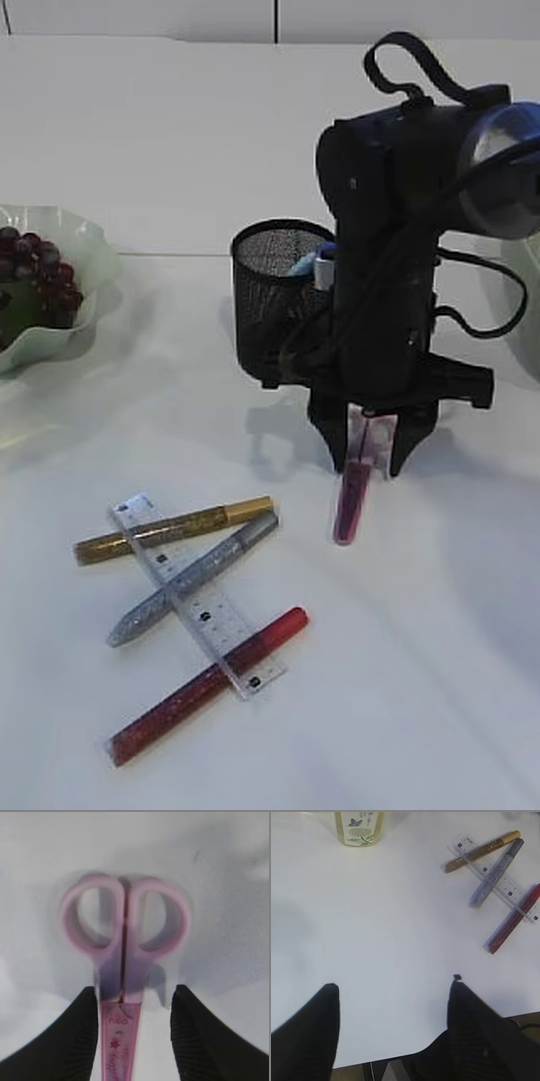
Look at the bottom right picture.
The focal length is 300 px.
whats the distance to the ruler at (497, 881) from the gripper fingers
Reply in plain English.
The ruler at (497, 881) lies roughly 37.4 centimeters from the fingertips.
